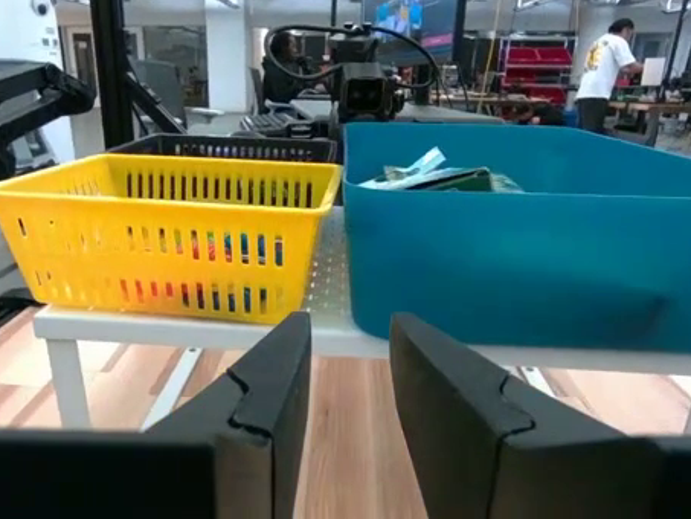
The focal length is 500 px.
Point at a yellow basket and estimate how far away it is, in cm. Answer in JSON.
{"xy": [170, 235], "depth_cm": 21.0}
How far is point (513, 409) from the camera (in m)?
0.064
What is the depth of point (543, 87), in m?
3.754
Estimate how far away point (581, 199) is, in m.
0.176
